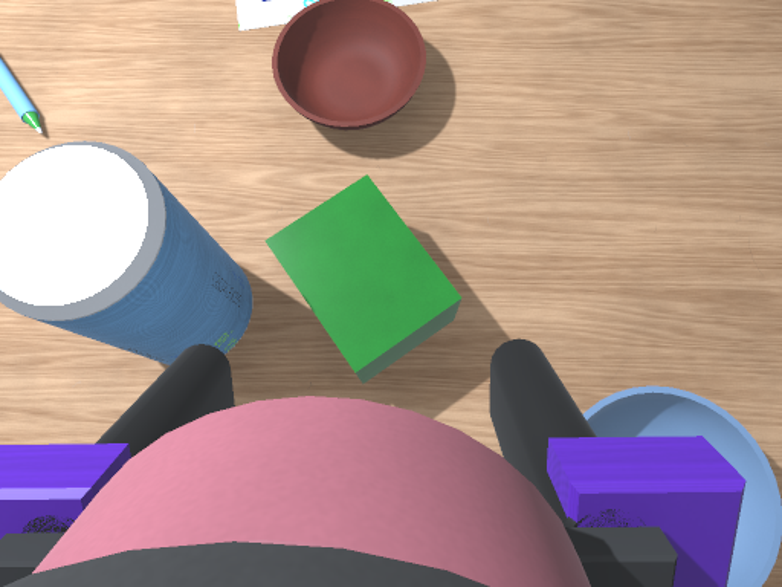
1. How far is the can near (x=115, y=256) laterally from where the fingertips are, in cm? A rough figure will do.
About 8 centimetres to the left.
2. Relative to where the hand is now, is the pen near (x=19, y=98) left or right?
I'd say left.
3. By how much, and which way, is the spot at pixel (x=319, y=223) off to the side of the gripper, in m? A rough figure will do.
0.03 metres to the left.
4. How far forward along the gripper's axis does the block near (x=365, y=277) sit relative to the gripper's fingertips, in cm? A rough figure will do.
Roughly 13 centimetres ahead of the tips.
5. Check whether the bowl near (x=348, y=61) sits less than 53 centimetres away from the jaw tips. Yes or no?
yes
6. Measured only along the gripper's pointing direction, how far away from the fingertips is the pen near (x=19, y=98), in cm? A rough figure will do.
I'd say 23 centimetres.
